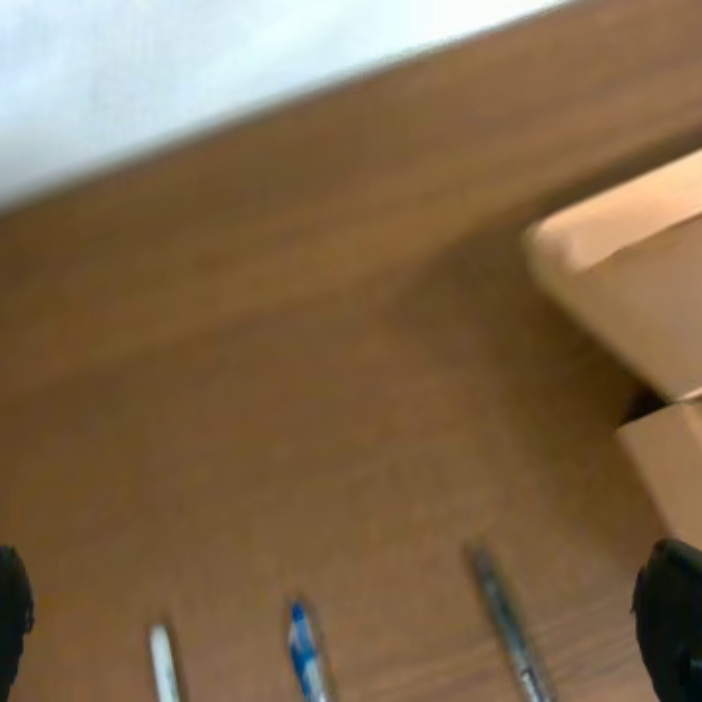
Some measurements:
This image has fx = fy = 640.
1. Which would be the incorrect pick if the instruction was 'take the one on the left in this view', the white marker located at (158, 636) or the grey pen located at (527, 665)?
the grey pen
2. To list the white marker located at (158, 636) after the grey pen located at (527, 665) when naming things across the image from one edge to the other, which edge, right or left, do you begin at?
right
